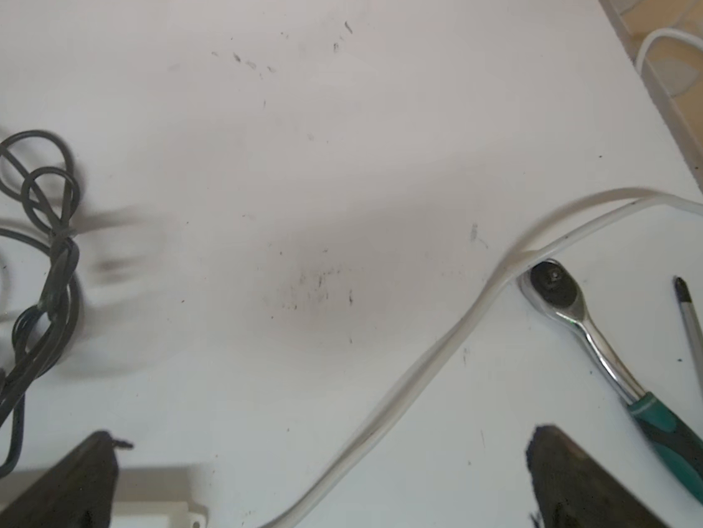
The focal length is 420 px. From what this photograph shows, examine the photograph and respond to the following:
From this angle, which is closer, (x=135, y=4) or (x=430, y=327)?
(x=430, y=327)

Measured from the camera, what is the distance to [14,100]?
304 mm

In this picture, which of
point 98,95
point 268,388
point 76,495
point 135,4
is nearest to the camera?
point 76,495

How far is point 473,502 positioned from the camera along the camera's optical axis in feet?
0.822

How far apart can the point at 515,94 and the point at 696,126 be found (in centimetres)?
13.7

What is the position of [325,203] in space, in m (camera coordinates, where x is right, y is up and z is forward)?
(-0.019, 0.042, 0.299)

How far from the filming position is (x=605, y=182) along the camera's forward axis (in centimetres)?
32.0

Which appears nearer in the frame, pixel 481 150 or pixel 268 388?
pixel 268 388

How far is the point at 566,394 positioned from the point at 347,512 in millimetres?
143

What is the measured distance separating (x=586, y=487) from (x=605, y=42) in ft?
1.310

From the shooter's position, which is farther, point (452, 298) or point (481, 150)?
point (481, 150)

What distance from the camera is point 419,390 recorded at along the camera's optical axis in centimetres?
26.5

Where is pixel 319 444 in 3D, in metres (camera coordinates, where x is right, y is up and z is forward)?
(-0.020, -0.095, 0.252)

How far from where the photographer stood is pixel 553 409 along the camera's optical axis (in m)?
0.268

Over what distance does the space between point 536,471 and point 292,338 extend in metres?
0.180

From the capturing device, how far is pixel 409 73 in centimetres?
34.1

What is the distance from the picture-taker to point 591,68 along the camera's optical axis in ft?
1.173

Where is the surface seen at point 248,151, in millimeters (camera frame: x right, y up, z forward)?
(-79, 81, 307)

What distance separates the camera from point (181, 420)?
0.816 feet

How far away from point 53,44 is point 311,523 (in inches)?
15.59

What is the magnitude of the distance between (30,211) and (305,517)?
0.259 meters

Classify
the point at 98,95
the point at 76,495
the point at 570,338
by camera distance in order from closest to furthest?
the point at 76,495 < the point at 570,338 < the point at 98,95

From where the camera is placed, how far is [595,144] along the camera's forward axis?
331mm
